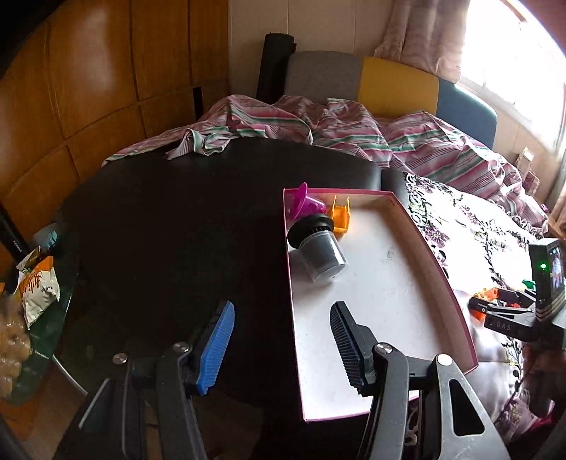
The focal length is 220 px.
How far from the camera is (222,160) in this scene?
1.548ft

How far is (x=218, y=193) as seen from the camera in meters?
0.372

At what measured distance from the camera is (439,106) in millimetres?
631

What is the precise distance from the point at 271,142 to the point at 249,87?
98.9 cm

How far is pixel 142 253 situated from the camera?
0.271m

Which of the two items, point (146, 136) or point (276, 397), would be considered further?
point (146, 136)

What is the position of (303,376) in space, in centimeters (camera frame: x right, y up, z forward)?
(2.0, -11.5, 16.9)

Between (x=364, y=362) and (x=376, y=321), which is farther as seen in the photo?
(x=376, y=321)

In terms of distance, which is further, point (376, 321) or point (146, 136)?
point (146, 136)

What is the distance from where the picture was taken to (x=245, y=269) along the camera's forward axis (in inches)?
10.13

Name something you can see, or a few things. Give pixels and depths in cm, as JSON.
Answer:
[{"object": "black cap", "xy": [307, 228], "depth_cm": 23.5}, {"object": "pink tray", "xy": [439, 269], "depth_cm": 21.7}, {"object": "dark round table", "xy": [177, 230], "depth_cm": 30.5}]

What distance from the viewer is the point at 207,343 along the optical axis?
0.080 meters

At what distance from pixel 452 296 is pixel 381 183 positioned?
31.4cm

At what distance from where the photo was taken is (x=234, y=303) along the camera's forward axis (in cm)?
22.6

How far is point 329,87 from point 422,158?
56.3 cm

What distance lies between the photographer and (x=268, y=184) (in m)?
0.394

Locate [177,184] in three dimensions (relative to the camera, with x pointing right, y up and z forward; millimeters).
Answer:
(-216, 132, 403)

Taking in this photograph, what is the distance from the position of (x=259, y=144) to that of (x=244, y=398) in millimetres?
561
